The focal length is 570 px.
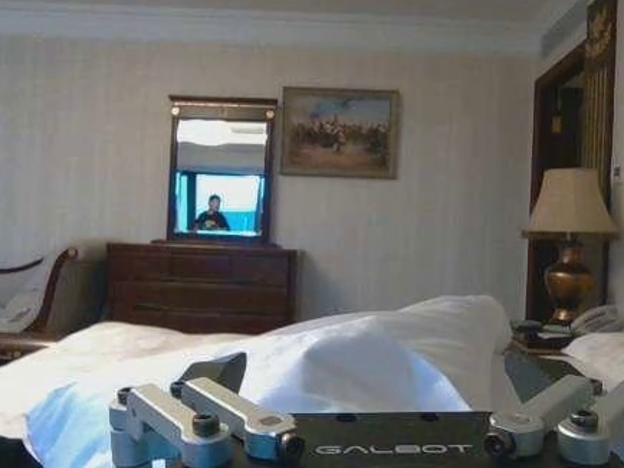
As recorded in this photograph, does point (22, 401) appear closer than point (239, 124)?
Yes

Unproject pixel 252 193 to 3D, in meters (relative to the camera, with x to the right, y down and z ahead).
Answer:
(-0.402, -0.274, 3.887)

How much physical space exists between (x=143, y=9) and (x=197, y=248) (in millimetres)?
1774

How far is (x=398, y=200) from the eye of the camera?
12.670 ft

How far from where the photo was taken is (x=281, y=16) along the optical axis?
390.2cm

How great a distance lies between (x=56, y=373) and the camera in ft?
4.426

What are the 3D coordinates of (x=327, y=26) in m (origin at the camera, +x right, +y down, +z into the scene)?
(0.106, -1.427, 3.893)

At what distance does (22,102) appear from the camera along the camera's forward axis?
4004mm

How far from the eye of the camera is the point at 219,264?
342.8 cm

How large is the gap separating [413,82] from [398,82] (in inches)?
3.90

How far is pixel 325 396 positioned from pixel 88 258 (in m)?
3.208

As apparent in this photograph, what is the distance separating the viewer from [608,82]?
2658 mm

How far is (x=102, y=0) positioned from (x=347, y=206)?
83.85 inches

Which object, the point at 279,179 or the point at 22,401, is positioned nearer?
the point at 22,401

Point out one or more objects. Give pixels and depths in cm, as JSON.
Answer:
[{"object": "pillow", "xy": [358, 363], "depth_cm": 53.5}]

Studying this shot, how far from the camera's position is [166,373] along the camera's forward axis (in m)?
0.590

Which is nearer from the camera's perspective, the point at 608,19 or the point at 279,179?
the point at 608,19

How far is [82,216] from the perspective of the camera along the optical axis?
3.976 metres
